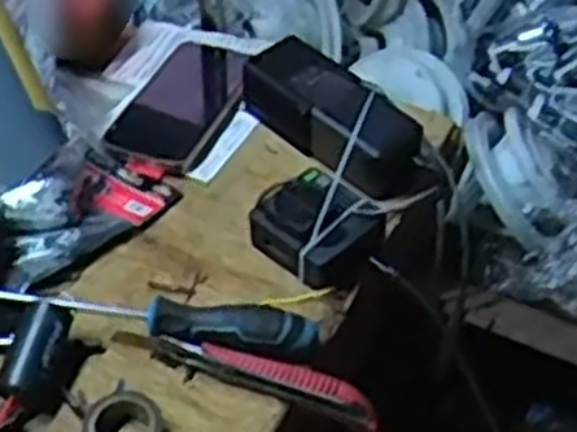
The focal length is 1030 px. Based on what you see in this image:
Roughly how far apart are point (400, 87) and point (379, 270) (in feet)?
0.891

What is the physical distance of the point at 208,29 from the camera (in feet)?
3.275

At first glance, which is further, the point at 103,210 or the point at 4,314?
the point at 103,210

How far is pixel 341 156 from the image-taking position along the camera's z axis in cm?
80.7

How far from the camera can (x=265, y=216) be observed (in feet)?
2.464

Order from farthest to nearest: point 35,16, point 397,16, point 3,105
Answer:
1. point 397,16
2. point 35,16
3. point 3,105

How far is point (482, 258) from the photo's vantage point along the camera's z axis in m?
0.926

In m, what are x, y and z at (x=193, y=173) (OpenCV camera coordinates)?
(-0.077, -0.035, 0.834)

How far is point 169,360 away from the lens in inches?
27.47

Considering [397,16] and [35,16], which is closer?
[35,16]

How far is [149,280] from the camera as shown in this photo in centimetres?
75.6

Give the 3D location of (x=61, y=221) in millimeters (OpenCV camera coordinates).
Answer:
(-172, 4, 776)

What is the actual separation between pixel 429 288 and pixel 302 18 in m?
0.334

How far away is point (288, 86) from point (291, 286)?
0.544 ft

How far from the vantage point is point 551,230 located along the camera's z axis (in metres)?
0.905

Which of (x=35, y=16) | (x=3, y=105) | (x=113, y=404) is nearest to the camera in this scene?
(x=113, y=404)

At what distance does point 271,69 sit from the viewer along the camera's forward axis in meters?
0.840

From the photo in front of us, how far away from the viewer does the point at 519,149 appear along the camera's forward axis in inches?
35.88

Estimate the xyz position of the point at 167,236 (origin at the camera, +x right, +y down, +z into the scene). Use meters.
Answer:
(-0.092, 0.016, 0.789)

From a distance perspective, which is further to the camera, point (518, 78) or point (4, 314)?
point (518, 78)

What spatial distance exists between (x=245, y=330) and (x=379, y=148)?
0.188 m

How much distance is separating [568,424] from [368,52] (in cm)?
40.3

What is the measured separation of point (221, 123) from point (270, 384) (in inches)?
11.61
